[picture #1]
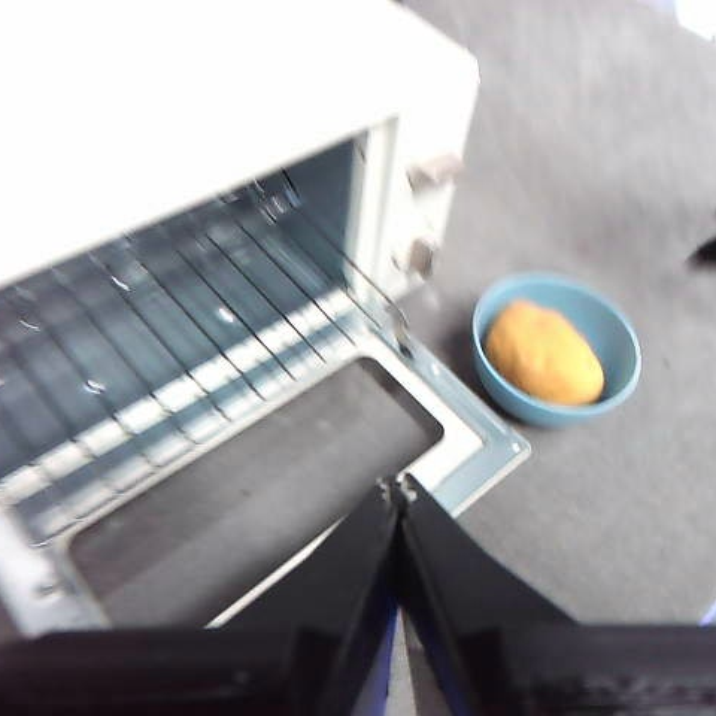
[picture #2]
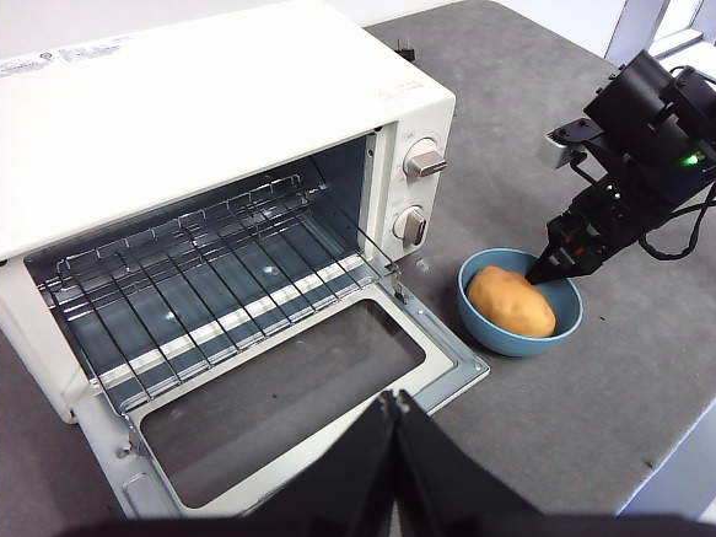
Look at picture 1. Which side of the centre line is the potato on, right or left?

right

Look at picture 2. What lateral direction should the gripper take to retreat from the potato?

left

